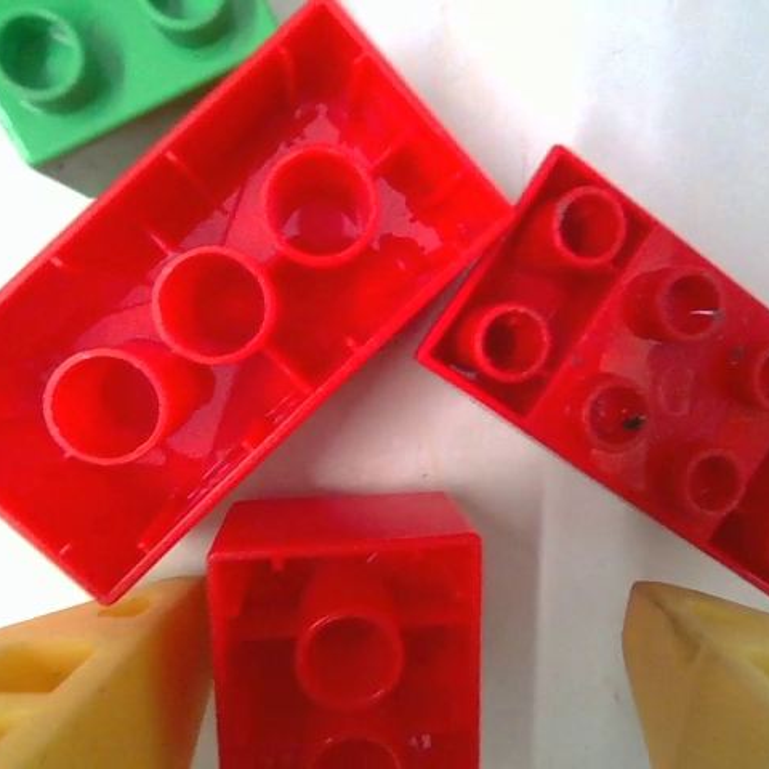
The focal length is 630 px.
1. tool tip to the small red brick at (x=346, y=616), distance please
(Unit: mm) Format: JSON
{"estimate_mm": 27}
